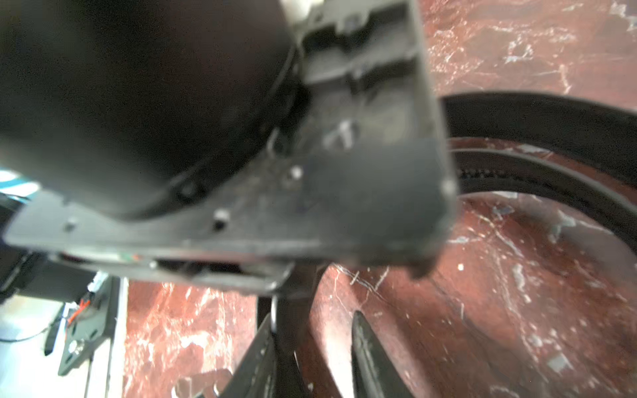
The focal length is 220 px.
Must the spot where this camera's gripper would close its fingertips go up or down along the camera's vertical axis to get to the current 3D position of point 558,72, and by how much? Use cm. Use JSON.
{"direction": "up", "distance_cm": 12.3}

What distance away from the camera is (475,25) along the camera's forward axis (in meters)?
0.194

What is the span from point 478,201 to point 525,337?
63 millimetres

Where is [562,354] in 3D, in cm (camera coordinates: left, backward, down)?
(-9.9, -8.9, 5.9)

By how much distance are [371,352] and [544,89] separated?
0.181 m

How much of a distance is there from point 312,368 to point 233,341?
0.222ft

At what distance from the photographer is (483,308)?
0.349ft

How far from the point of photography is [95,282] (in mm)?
285

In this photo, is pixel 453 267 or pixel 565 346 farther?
pixel 453 267

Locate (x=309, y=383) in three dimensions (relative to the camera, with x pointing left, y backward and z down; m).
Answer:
(0.002, -0.127, 0.100)

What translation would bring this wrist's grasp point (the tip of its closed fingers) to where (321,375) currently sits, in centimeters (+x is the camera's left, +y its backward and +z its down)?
(-0.4, -3.1, 4.4)

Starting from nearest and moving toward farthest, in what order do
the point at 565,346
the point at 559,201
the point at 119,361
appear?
the point at 565,346, the point at 559,201, the point at 119,361

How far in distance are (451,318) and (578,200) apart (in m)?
0.078

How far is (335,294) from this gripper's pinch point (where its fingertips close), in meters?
0.051

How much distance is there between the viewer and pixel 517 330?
0.098m

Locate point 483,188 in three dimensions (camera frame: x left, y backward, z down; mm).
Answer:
(-97, -127, -4)

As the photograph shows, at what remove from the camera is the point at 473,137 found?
137 mm

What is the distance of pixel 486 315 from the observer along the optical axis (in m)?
0.105

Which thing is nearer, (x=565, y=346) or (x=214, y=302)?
(x=565, y=346)

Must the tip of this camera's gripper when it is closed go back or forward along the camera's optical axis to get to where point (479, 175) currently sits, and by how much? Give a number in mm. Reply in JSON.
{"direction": "forward", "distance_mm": 28}

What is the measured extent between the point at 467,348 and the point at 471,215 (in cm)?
6.3

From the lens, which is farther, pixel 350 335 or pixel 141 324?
pixel 141 324

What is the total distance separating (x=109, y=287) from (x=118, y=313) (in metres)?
0.039

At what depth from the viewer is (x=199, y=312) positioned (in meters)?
0.194

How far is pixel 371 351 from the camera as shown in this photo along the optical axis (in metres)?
0.071

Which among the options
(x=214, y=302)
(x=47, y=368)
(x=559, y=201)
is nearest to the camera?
(x=559, y=201)

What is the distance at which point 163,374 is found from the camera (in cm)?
18.2
